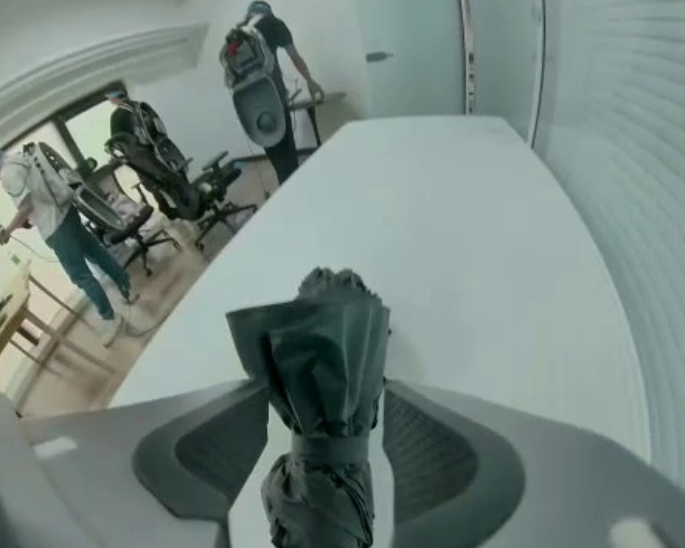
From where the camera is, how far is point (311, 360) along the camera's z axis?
9.6 cm

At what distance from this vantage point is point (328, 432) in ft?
0.33

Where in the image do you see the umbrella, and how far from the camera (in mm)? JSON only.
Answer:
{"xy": [320, 342], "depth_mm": 94}

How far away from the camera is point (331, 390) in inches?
3.83

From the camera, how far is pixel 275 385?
100mm

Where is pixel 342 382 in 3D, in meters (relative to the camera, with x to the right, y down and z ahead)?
(0.000, 0.047, 0.096)

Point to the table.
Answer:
(457, 219)

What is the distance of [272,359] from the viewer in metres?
0.10

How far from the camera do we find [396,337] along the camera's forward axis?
0.22 metres

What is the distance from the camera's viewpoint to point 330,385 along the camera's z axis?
0.318ft

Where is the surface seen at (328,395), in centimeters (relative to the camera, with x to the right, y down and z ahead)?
(-0.6, 5.4, 9.8)

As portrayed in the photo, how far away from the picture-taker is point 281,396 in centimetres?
10.1
